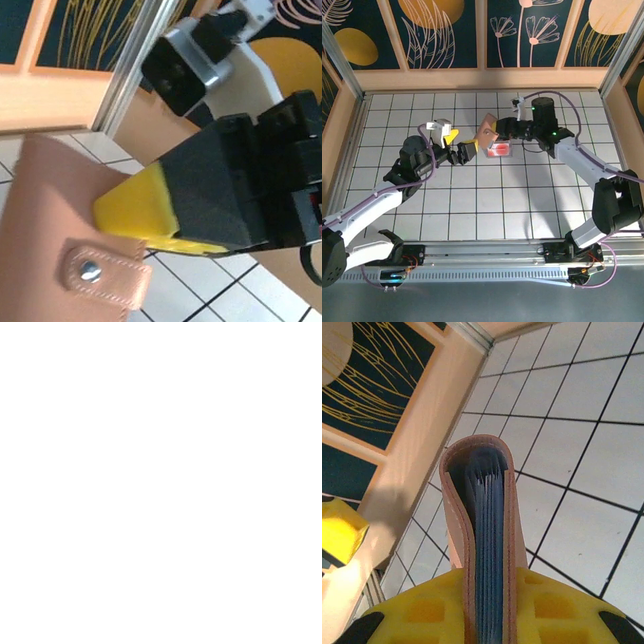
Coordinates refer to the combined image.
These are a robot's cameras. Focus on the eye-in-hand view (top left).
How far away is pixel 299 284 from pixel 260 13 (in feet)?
1.99

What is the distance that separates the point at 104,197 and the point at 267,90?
10.2 centimetres

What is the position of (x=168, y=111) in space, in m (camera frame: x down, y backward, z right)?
(-0.096, -0.852, 0.012)

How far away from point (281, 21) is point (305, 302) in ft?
1.48

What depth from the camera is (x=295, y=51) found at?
728 millimetres

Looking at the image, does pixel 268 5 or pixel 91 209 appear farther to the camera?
pixel 268 5

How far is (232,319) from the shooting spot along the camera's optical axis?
1.826 feet

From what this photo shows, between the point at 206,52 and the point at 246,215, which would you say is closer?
the point at 246,215

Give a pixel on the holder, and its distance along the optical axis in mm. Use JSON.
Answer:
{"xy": [53, 314], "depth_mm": 165}

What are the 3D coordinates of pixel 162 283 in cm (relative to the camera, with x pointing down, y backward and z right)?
(16.2, -54.8, 0.1)

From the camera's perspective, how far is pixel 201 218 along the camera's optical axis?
0.610 ft

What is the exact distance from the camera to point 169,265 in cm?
59.1

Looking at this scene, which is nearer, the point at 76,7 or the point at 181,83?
the point at 181,83

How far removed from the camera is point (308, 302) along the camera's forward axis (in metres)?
0.73

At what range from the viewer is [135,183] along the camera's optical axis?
18.5 cm

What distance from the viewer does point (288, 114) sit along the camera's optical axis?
0.657 feet

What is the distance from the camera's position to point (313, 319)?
653 mm

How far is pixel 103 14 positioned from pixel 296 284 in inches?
22.46
